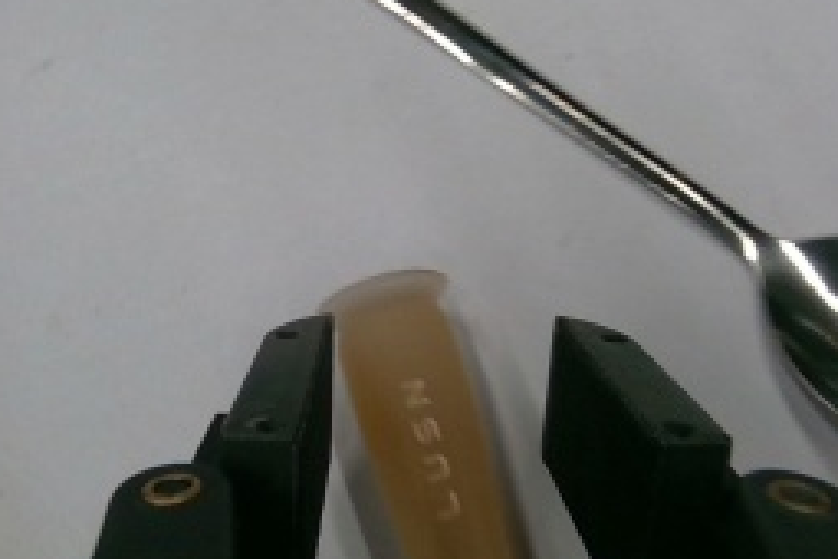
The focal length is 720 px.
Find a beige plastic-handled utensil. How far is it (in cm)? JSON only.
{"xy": [399, 346], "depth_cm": 9.4}
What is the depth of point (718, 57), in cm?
13.4
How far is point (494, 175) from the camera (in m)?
0.129
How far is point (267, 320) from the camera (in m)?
0.123
